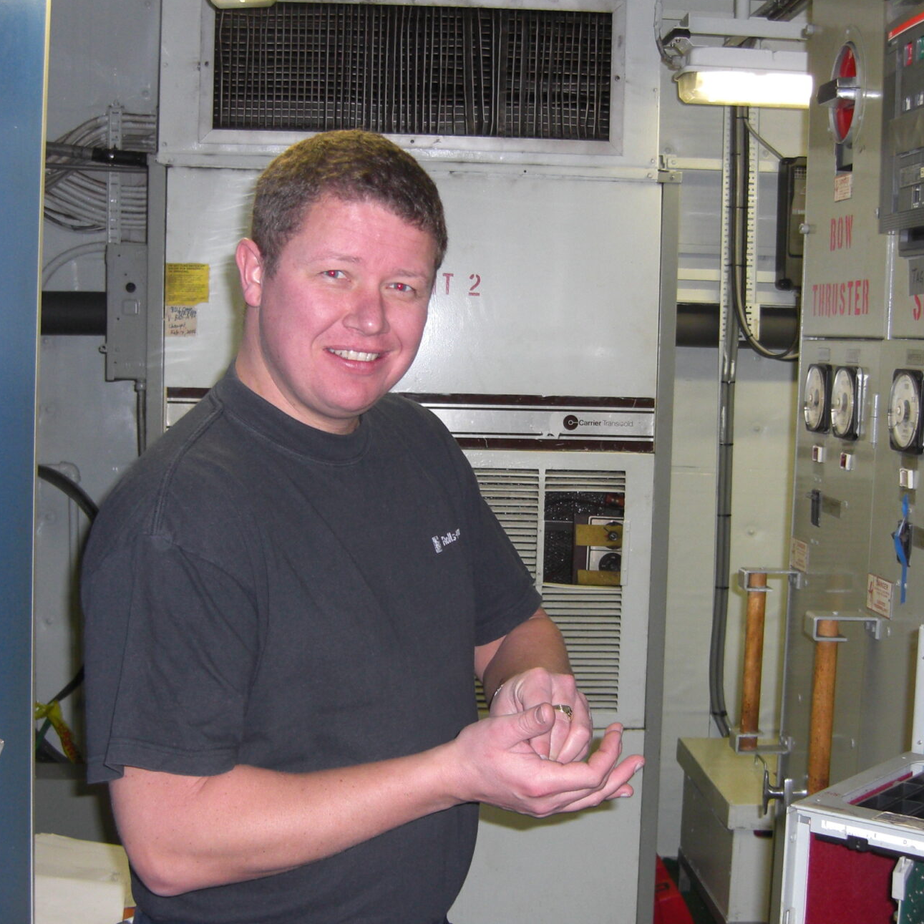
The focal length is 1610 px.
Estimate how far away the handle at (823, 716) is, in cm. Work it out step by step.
Edges: (829, 618), (818, 792)
Actual span ≈ 26.8 cm
Apparent span = √((829 − 818)² + (792 − 618)²) = 174 px
Depth = focal length × actual span ÷ apparent span = 1610 × 26.8 ÷ 174 = 248.0 cm
